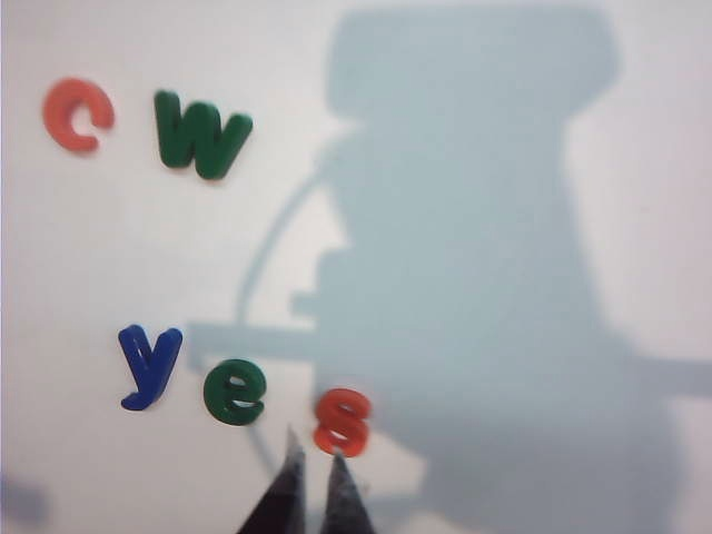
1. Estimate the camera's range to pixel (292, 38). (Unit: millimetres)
Somewhere near 159 millimetres.
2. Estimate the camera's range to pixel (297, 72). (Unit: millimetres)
Somewhere near 161 millimetres.
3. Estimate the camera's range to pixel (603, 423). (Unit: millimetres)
Somewhere near 168 millimetres.
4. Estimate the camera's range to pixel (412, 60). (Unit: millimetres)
Somewhere near 154 millimetres.
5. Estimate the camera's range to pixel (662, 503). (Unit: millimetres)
Somewhere near 170 millimetres.
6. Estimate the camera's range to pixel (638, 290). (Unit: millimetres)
Somewhere near 158 millimetres.
